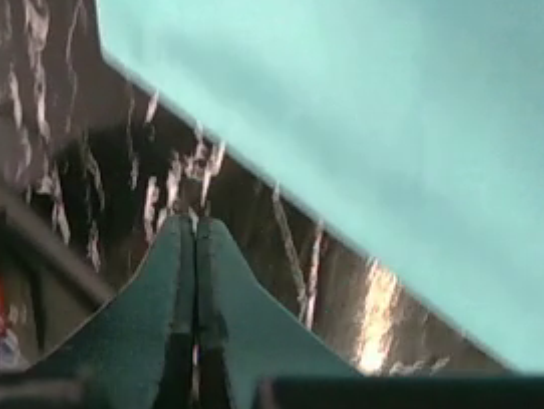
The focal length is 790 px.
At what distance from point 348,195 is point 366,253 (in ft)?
0.065

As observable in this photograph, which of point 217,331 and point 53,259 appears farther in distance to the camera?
point 53,259

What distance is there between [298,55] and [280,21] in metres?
0.012

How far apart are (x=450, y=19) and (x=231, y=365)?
0.134 metres

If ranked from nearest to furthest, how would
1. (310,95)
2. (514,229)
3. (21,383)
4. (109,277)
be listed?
(21,383)
(514,229)
(310,95)
(109,277)

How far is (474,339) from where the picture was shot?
0.230 m

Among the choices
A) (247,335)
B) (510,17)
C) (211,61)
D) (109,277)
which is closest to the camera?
(247,335)

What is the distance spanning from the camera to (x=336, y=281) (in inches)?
11.11

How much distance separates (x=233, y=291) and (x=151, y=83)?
214 mm

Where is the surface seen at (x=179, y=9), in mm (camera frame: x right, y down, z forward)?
(-32, -69, 270)

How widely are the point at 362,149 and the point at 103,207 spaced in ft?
0.704

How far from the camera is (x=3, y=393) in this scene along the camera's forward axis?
1.33 inches

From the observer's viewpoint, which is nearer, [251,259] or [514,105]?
[514,105]

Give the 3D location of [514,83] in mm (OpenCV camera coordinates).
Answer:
(56, -28, 184)

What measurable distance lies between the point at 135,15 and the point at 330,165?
0.106 metres

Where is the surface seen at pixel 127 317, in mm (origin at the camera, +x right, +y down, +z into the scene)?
(-17, 13, 95)

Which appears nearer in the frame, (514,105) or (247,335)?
(247,335)

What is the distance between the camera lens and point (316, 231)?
28.0 centimetres

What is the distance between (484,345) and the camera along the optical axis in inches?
8.93

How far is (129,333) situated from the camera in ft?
0.294

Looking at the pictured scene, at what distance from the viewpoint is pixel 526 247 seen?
0.200 m

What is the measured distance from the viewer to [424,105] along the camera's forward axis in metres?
0.205

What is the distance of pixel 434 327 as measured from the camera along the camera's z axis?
252mm
